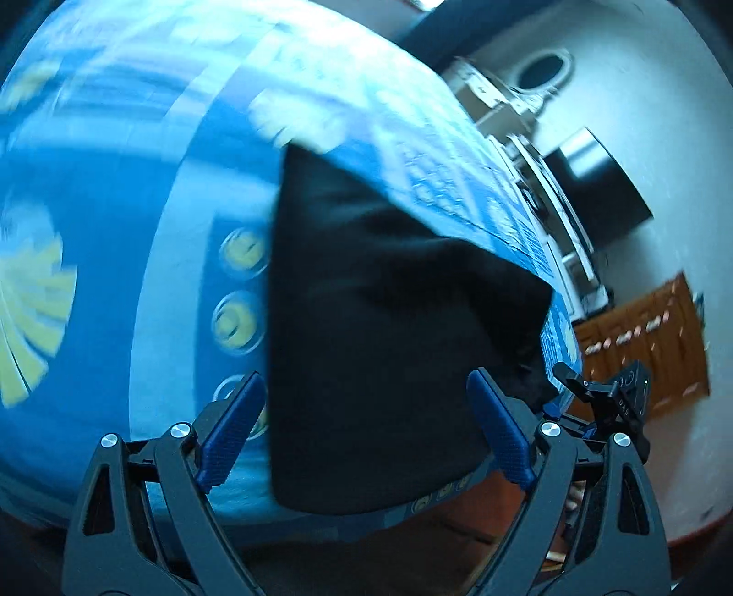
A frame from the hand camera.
What's the distance from my viewpoint to the white TV stand at pixel (550, 193)?
A: 147.7 cm
B: 79.7 cm
Answer: A: 147.7 cm
For the log: distance between the white TV stand at pixel (550, 193) and the surface at (332, 206)?
A: 36.4 cm
B: 187.2 cm
C: 108.5 cm
D: 62.8 cm
Answer: B: 187.2 cm
How far from the camera would you say the surface at (363, 179) is?
A: 42.0 cm
B: 64.8 cm
C: 27.2 cm
Answer: C: 27.2 cm
Estimate, in the real 3D scene, the distance from the surface at (339, 482) to the surface at (570, 145).
A: 121.3 cm
B: 899.8 cm
C: 236.5 cm
D: 461.3 cm
Answer: C: 236.5 cm
Guess how far the surface at (339, 482) is from the lens.
A: 4.5 cm
B: 13.1 cm
C: 7.7 cm
Answer: B: 13.1 cm
Calculate the distance from the surface at (363, 179) to the surface at (447, 152).
A: 19.5 cm
B: 33.7 cm
Answer: B: 33.7 cm
By what amount is the surface at (447, 152) deeper than the surface at (223, 393)?
A: 25.2 cm
B: 38.3 cm
C: 58.3 cm
Answer: B: 38.3 cm
Distance between the surface at (509, 120) and the surface at (223, 393) please
A: 480.3 cm
B: 894.4 cm
C: 138.5 cm
D: 257.9 cm
Answer: D: 257.9 cm
